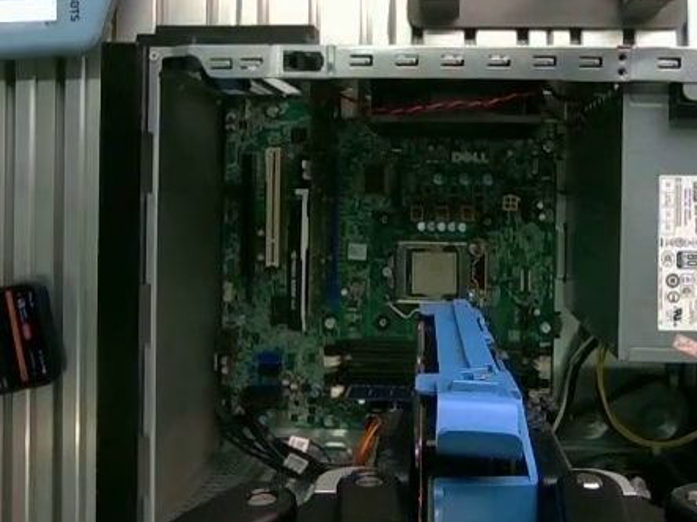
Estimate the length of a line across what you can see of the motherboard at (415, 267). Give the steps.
Physical size ≈ 24.2 cm
Edge pixels: (224, 262), (556, 271)
Size in pixels = √((556 − 224)² + (271 − 262)²) = 332 px
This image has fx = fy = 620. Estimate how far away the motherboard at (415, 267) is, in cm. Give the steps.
Depth = focal length × physical size / size in pixels = 620 × 24.2 / 332 = 45.2 cm
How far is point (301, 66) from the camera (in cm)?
30.0
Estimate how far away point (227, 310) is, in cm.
45.6
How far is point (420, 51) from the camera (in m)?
0.298
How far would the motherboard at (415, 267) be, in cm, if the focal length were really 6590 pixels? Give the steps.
Depth = focal length × physical size / size in pixels = 6590 × 24.2 / 332 = 480.4 cm
